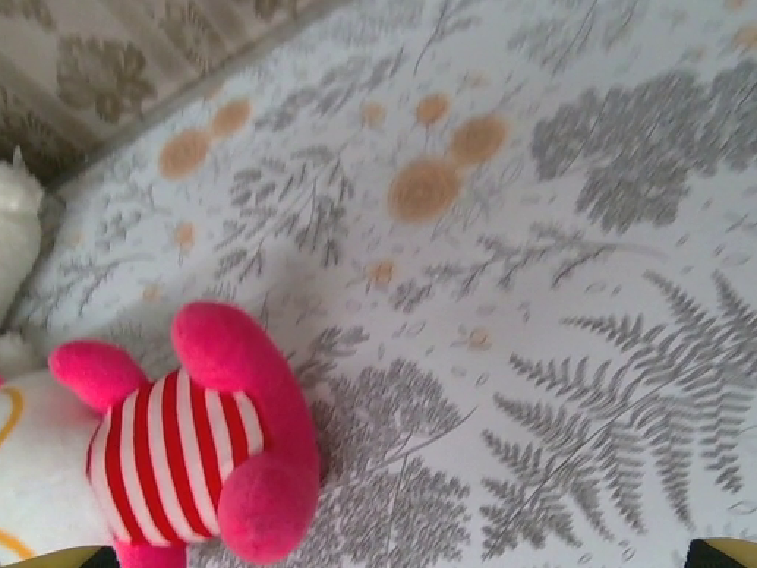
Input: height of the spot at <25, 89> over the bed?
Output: 0.046 m.
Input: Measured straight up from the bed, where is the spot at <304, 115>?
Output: 0.000 m.
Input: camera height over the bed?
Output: 0.256 m.
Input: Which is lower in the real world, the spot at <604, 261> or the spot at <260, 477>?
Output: The spot at <604, 261>.
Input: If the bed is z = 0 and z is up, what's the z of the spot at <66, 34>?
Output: 0.060 m.
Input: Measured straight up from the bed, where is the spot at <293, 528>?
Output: 0.056 m.
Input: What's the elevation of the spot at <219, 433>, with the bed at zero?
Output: 0.055 m.
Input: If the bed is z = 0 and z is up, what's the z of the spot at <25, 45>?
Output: 0.068 m.
